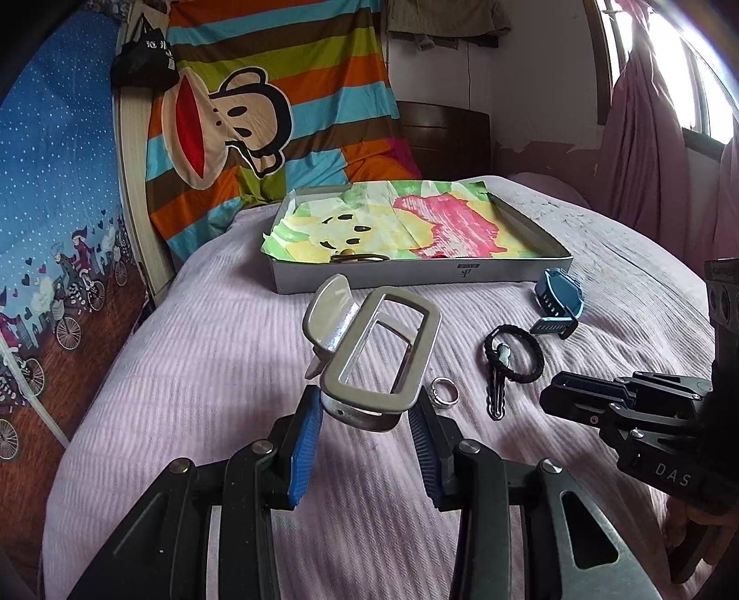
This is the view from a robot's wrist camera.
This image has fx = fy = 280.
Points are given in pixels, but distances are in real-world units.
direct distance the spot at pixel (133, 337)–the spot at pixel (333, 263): 7.5 inches
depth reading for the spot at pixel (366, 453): 5.1 inches
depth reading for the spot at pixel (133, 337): 7.2 inches
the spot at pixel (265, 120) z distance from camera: 42.6 inches
